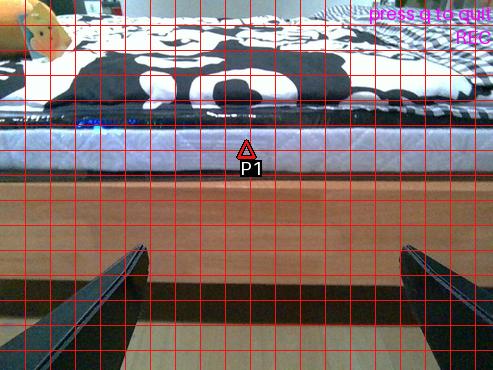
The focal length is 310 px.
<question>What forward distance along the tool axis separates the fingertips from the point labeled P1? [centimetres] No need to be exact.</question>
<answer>25</answer>
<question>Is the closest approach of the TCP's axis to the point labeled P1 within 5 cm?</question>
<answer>No.</answer>
